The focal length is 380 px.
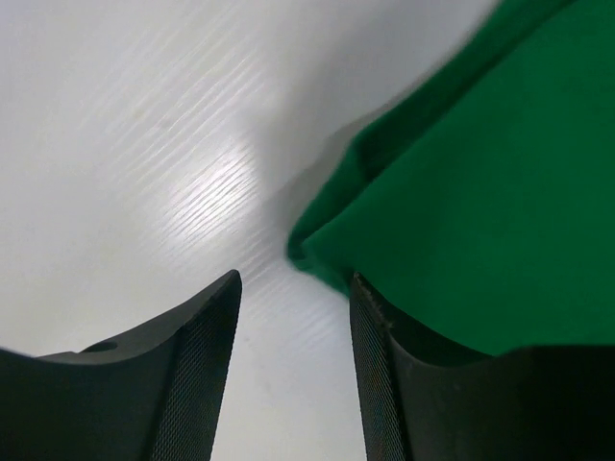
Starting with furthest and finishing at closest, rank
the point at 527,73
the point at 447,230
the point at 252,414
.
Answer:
the point at 252,414
the point at 447,230
the point at 527,73

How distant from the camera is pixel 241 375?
222mm

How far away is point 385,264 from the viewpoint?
0.181m

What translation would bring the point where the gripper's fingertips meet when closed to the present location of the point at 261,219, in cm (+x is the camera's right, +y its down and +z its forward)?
(-1.7, -2.4, 4.0)

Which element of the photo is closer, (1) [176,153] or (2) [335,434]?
(1) [176,153]

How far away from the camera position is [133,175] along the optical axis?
0.600 ft

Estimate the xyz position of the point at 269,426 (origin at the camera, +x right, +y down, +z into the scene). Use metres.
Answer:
(-0.024, 0.121, 0.235)

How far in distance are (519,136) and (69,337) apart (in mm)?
255

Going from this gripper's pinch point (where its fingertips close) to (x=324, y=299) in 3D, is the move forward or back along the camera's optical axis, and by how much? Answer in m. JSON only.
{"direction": "forward", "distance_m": 0.054}

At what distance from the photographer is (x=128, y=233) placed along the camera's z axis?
7.61 inches

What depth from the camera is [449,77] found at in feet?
0.519

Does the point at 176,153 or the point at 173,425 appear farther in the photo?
the point at 176,153

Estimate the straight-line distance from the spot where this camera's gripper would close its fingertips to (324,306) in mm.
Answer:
62

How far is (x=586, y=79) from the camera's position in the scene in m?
0.149

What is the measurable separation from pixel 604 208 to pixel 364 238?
0.353ft

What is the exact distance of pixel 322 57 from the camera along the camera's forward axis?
0.536 feet

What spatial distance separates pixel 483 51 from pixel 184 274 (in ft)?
0.575

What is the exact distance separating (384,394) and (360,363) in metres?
0.035

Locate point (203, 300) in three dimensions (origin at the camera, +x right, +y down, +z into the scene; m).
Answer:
(-0.030, 0.019, 0.109)

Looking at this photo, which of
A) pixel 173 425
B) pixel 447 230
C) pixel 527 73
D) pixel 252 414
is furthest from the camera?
pixel 252 414

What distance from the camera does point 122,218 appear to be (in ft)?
0.625

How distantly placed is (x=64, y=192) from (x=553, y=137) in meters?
0.228

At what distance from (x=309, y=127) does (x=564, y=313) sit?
15.5 cm

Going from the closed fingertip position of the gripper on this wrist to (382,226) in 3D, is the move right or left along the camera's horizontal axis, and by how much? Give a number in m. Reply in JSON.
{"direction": "right", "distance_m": 0.041}

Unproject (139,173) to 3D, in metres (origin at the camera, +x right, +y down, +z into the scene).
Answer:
(-0.081, -0.029, 0.182)

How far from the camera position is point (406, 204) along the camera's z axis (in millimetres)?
171

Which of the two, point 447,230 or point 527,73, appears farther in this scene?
point 447,230
